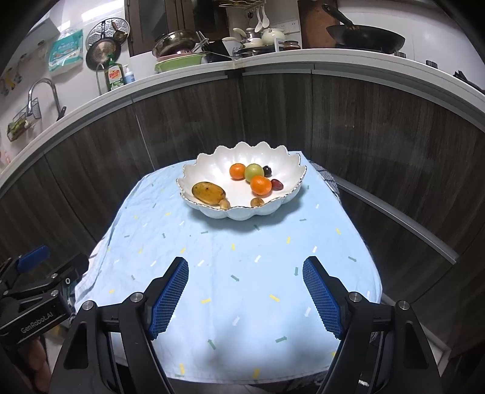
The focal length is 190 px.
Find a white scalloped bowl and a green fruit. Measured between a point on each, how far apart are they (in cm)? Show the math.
White scalloped bowl: pixel (209, 167), depth ≈ 48.8 cm
Green fruit: pixel (253, 170), depth ≈ 43.1 cm
Difference across the image ≈ 11.7 cm
Depth difference = 48.8 − 43.1 = 5.7 cm
Straight-line distance = √(difference across the image² + depth difference²) = √(11.7² + 5.7²) = 13.0 cm
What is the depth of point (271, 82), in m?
0.540
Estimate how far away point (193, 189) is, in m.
0.391
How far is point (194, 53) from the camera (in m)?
0.698
